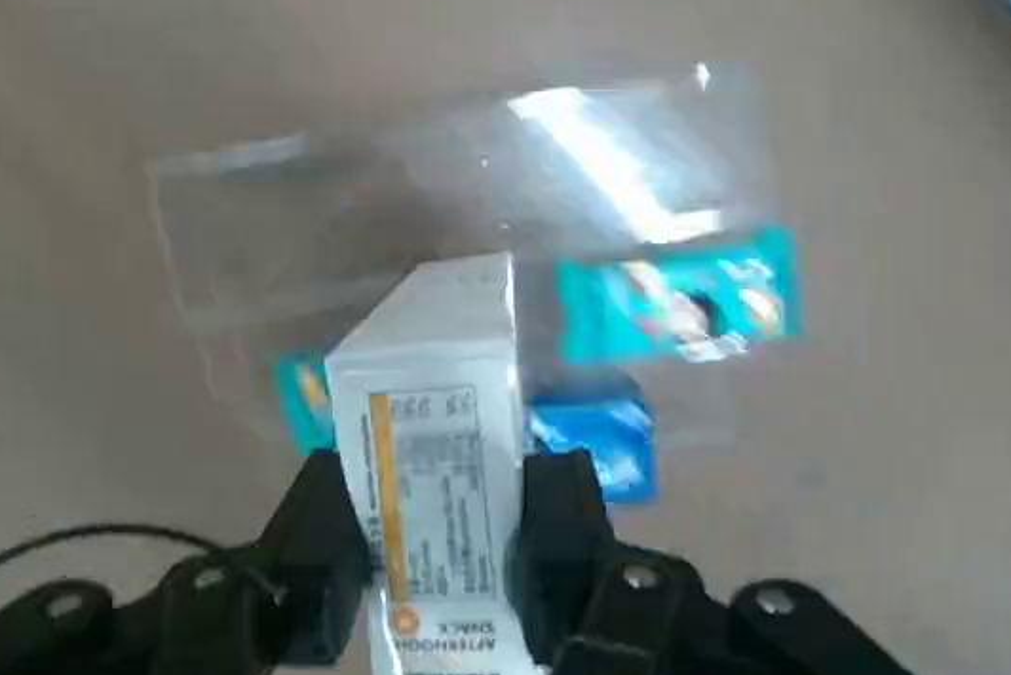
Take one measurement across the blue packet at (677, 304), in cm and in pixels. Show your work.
Physical size ≈ 12.0 cm
Endpoints: (566, 323), (795, 284)
Apparent size = sqrt((795 - 566)^2 + (323 - 284)^2) = 232 px
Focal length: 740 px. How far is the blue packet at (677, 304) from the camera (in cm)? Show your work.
Depth = focal length * physical size / apparent size = 740 * 12.0 / 232 = 38.3 cm
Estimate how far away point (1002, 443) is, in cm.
52.3
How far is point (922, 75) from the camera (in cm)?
48.7
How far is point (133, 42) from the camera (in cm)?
48.4
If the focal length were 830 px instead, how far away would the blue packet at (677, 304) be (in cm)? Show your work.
Depth = focal length * physical size / apparent size = 830 * 12.0 / 232 = 42.9 cm
